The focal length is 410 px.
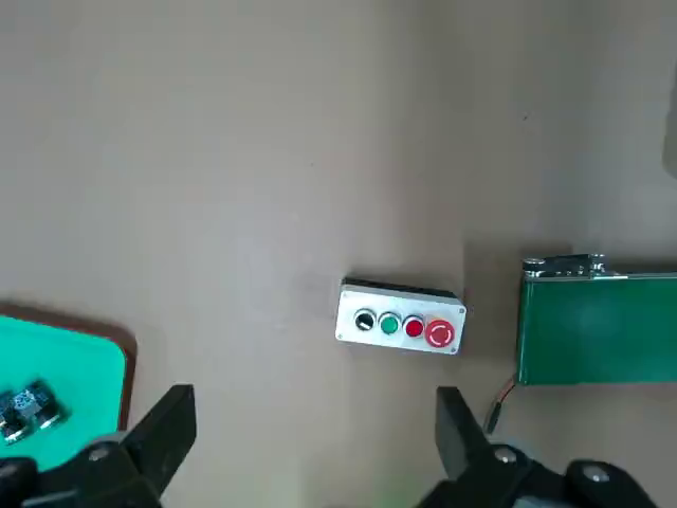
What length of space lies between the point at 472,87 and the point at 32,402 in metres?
0.80

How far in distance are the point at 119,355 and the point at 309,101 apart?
469 millimetres

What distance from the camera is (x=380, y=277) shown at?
0.61 metres

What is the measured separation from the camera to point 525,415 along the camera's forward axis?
0.66m

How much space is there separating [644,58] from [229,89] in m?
0.56

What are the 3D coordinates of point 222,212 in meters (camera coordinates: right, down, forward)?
(-0.169, -0.069, 0.592)

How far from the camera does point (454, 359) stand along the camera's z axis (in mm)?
638

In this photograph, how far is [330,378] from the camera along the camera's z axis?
25.45 inches

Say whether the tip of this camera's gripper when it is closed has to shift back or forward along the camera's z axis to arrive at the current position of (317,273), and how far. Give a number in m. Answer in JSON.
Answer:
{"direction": "forward", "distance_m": 0.455}

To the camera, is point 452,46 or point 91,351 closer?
point 452,46

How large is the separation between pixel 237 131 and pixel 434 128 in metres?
0.27

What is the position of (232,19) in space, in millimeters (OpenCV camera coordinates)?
(-142, -317, 537)

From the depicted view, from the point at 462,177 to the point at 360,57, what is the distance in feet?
0.70

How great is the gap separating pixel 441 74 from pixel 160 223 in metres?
0.45

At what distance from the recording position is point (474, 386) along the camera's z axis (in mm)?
648

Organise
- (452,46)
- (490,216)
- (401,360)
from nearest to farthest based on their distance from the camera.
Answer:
1. (452,46)
2. (490,216)
3. (401,360)

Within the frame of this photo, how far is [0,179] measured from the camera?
22.96 inches

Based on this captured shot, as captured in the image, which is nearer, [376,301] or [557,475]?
[557,475]

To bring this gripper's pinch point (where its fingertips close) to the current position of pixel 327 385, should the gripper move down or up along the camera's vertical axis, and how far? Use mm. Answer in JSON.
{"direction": "down", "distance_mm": 149}

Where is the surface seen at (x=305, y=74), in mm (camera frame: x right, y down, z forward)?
(-47, -250, 551)

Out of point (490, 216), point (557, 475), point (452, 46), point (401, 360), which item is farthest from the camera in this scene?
point (401, 360)

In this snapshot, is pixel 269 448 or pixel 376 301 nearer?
pixel 376 301

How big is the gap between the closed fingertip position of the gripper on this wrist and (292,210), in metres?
0.46

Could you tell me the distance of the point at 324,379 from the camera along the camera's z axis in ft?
2.12

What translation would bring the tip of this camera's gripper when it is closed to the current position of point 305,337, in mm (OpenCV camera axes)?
(-46, 68, 476)

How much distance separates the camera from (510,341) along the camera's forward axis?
24.84 inches

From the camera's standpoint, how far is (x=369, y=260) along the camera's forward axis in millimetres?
606
